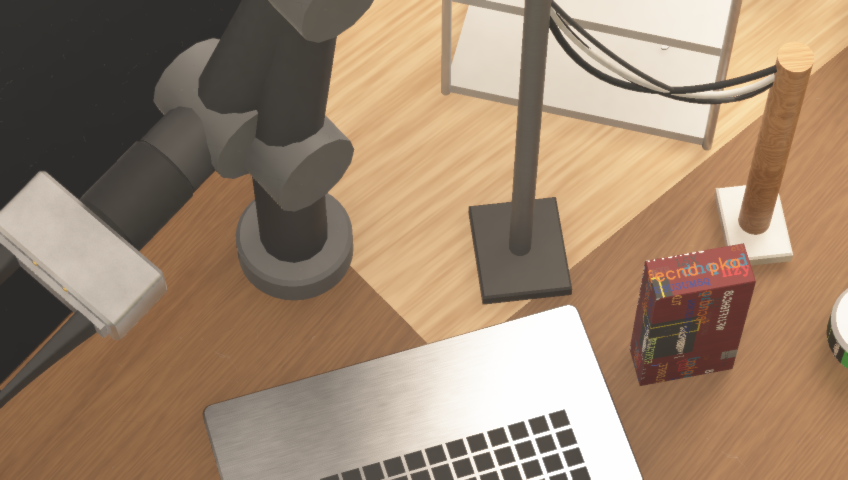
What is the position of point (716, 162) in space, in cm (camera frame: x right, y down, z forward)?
(27.6, -7.3, 215.4)

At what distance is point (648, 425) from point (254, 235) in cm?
39.5

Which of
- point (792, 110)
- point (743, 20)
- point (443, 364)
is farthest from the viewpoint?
point (743, 20)

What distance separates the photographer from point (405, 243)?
211.1 centimetres

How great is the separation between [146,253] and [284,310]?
5.59 inches

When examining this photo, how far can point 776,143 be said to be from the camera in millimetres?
1958

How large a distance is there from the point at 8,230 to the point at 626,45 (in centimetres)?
65.7

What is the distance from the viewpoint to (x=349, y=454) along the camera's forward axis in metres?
1.995

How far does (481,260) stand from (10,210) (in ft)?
1.471

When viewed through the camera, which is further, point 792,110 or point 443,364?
point 443,364

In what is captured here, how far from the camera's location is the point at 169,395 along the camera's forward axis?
2.037m

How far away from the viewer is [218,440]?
2.002 m

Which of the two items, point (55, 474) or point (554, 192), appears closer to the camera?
point (55, 474)

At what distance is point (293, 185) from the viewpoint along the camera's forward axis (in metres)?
1.905

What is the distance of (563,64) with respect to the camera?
2192mm

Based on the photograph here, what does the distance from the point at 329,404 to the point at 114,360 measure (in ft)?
0.660

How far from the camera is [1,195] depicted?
2.492m

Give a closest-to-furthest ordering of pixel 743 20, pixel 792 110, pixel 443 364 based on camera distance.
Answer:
1. pixel 792 110
2. pixel 443 364
3. pixel 743 20

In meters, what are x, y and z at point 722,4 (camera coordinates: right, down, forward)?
(0.267, -0.211, 2.042)

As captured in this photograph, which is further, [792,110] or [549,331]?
[549,331]

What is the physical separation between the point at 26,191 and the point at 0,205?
0.642 m

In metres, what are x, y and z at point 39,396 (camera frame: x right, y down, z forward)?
(-0.343, 0.140, 2.036)

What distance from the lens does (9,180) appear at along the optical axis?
97.94 inches
